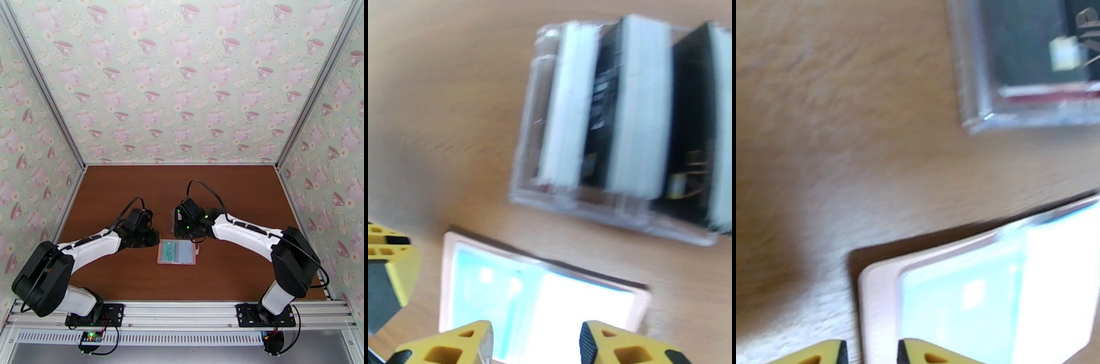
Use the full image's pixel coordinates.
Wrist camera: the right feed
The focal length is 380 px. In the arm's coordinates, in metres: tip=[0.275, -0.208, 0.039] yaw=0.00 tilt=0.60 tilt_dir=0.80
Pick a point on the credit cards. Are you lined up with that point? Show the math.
Credit cards: pixel (1019, 0)
Spot straight below the gripper: (843, 303)
Error right in the picture ≈ 0.056 m
Error up in the picture ≈ 0.104 m
Picture right, in the arm's axes = (cos(yaw), sin(yaw)) = (cos(0.00), sin(0.00)) = (1.000, 0.000)
Picture up, in the arm's axes = (-sin(yaw), cos(yaw)) = (0.000, 1.000)
Move = error right × picture right + error up × picture up = 0.056 × (1.000, 0.000) + 0.104 × (0.000, 1.000) = (0.056, 0.104) m
New position = tip + move = (0.275, -0.208) + (0.056, 0.104) = (0.331, -0.104) m
Distance to move = √(0.056² + 0.104²) = 0.118 m
Lined up (within 0.02 m)? 0.118 ≥ 0.02, so no
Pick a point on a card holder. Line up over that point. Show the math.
Card holder: pixel (983, 300)
Spot straight below the gripper: (843, 303)
Error right in the picture ≈ 0.061 m
Error up in the picture ≈ -0.012 m
Picture right, in the arm's axes = (cos(yaw), sin(yaw)) = (cos(0.00), sin(0.00)) = (1.000, 0.000)
Picture up, in the arm's axes = (-sin(yaw), cos(yaw)) = (0.000, 1.000)
Move = error right × picture right + error up × picture up = 0.061 × (1.000, 0.000) + (-0.012) × (0.000, 1.000) = (0.061, -0.012) m
New position = tip + move = (0.275, -0.208) + (0.061, -0.012) = (0.336, -0.220) m
Distance to move = √(0.061² + (-0.012)²) = 0.062 m
Already lined up (within 0.02 m)? 0.062 ≥ 0.02, so no
